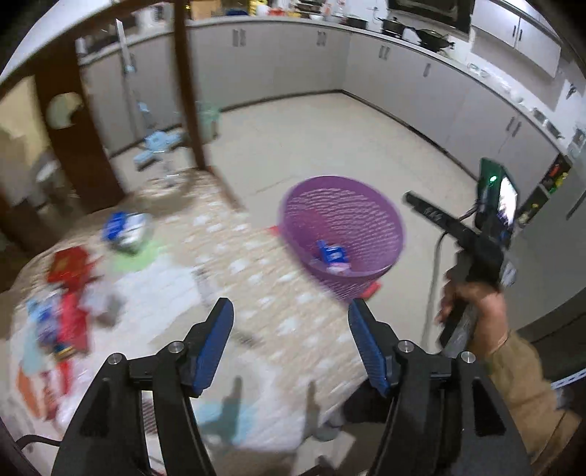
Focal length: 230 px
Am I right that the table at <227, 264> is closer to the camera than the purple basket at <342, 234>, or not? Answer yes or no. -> yes
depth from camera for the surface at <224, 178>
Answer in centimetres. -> 102.6 cm
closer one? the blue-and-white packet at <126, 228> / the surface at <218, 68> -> the blue-and-white packet at <126, 228>
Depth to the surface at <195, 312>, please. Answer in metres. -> 0.242 m
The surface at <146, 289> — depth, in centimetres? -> 25.0 cm
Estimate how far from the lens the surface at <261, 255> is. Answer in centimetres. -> 28.7 cm
